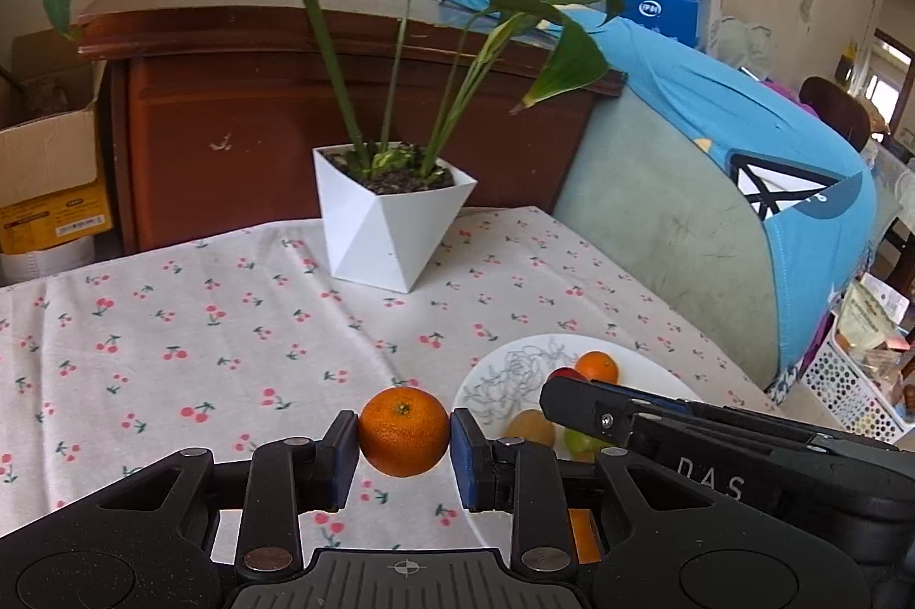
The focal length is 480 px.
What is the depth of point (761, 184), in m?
0.331
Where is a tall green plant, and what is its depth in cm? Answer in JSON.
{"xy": [391, 224], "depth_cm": 28.9}
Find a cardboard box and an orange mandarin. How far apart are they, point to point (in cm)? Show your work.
Cardboard box: at (42, 167), depth ≈ 31.3 cm
Orange mandarin: at (404, 431), depth ≈ 13.6 cm
Offset in the image plane ≈ 36.0 cm
Depth offset = 31.3 − 13.6 = 17.7 cm
Total distance = √(offset in the image plane² + depth offset²) = √(36.0² + 17.7²) = 40.1 cm
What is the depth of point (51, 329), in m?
0.231
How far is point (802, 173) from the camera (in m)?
0.296
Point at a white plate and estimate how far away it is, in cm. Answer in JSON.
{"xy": [654, 377], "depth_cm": 30.0}
